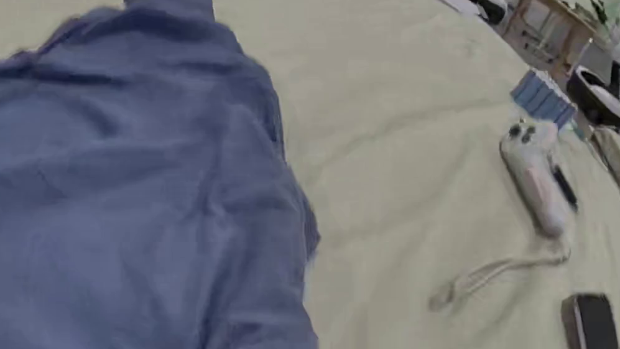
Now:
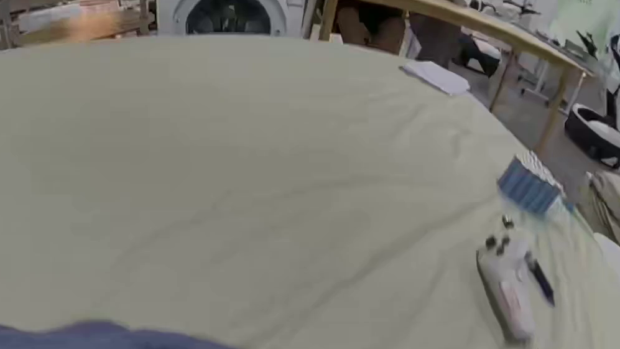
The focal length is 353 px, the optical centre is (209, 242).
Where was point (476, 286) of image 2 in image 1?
[502, 171]
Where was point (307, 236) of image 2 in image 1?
[317, 91]
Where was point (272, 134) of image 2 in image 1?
[275, 7]
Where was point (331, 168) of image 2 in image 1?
[340, 40]
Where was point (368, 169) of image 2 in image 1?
[380, 48]
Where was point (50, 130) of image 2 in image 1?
[29, 3]
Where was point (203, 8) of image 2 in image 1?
out of view
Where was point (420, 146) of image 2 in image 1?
[433, 42]
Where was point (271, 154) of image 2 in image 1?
[274, 21]
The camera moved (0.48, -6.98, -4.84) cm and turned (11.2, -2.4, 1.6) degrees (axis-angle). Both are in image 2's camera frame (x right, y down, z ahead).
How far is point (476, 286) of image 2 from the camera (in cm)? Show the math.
In image 1: (502, 171)
Lens distortion: too large to triangulate
Estimated depth ≈ 29.8 cm
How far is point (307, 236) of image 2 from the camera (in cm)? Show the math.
In image 1: (317, 91)
Lens distortion: too large to triangulate
Estimated depth ≈ 34.1 cm
